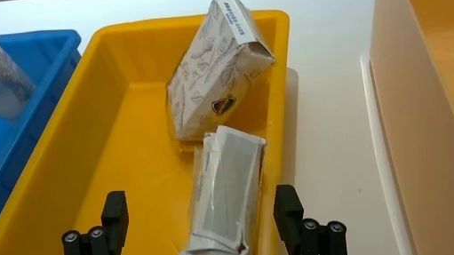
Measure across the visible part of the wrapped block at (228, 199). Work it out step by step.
Real size ≈ 3.1 cm
Edge pixels: (193, 195), (258, 203)
Size in the image = √((258 - 193)² + (203 - 195)²) = 65 px
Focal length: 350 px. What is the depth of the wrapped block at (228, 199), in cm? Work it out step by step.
Depth = focal length · real size / size in the image = 350 · 3.1 / 65 = 16.7 cm
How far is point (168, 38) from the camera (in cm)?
30.5
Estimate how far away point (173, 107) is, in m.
0.287
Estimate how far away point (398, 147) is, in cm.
22.6
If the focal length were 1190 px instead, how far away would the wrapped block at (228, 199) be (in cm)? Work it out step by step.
Depth = focal length · real size / size in the image = 1190 · 3.1 / 65 = 56.8 cm
